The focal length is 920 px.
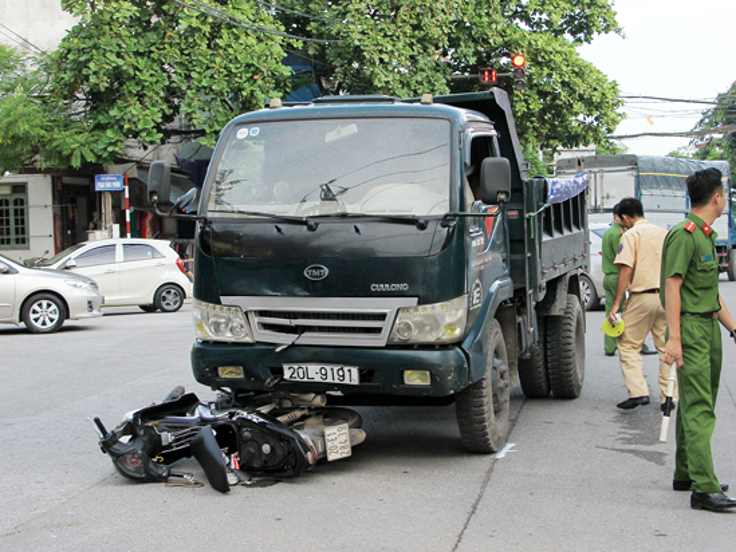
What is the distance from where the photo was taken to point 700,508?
4.99 metres

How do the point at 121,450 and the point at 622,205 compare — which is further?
the point at 622,205

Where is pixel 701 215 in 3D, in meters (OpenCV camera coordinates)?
(1.84, -0.34, 5.08)

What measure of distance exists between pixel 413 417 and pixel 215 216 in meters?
2.78

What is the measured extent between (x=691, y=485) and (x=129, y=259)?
595 inches

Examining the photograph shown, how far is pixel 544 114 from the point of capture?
28.0 metres

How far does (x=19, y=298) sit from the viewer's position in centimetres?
1458

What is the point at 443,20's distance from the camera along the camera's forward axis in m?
24.2

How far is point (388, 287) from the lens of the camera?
554cm

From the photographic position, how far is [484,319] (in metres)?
5.95

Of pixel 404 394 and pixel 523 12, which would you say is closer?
pixel 404 394

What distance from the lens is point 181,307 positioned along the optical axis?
2061 cm

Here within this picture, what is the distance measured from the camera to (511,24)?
26.7 meters

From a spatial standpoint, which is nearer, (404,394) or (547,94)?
(404,394)

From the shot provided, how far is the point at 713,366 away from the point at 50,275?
1215 centimetres

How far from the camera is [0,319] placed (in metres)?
14.5

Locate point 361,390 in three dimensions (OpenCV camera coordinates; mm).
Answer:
(-42, 711, 5711)

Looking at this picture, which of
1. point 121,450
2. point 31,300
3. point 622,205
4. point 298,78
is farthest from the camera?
point 298,78

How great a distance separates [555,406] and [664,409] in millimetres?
3135

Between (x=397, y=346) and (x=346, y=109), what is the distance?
1661mm

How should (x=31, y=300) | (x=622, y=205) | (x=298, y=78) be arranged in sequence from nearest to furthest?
(x=622, y=205) < (x=31, y=300) < (x=298, y=78)

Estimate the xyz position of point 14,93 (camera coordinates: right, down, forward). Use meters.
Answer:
(-8.43, -4.36, 21.92)

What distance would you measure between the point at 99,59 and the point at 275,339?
16.9 meters
